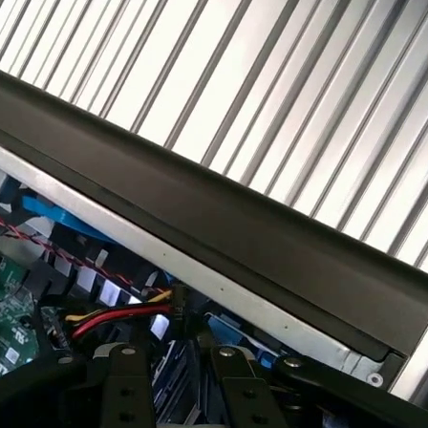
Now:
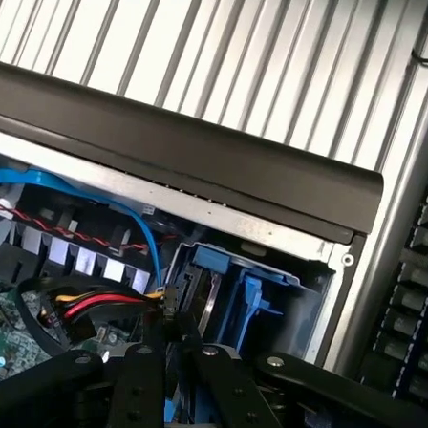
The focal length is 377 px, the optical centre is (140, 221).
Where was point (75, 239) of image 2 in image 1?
[101, 272]
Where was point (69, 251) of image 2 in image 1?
[96, 280]
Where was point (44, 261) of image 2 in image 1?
[72, 284]
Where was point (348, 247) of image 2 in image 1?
[378, 365]
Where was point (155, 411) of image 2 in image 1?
on the gripper
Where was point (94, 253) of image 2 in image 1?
[118, 288]
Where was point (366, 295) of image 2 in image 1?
out of view
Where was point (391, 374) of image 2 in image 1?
out of view
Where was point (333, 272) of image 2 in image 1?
hidden
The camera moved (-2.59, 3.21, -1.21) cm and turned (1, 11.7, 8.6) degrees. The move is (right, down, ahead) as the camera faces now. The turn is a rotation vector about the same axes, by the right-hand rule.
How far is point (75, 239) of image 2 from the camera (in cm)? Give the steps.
In image 1: (101, 272)
Lens distortion: small
Without the rotation = (101, 272) rotated by (-1, -11.7, -8.6) degrees = (30, 292)
Disparity in y = 292 − 239 = 53 px
Pixels from centre = 292 − 221 = 71 px
Depth = (focal length × move down − pixels from centre × move ahead) ÷ disparity = (377 × 3.21 − 71 × (-1.21)) ÷ 53 = (1210.17 − (-85.91)) ÷ 53 = 1296.08 ÷ 53 = 24.5 cm
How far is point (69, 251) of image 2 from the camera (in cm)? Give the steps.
In image 1: (96, 280)
Lens distortion: small
Without the rotation = (96, 280) rotated by (-1, -11.7, -8.6) degrees = (25, 302)
Disparity in y = 302 − 251 = 51 px
Pixels from centre = 302 − 221 = 81 px
Depth = (focal length × move down − pixels from centre × move ahead) ÷ disparity = (377 × 3.21 − 81 × (-1.21)) ÷ 51 = (1210.17 − (-98.01)) ÷ 51 = 1308.18 ÷ 51 = 25.7 cm
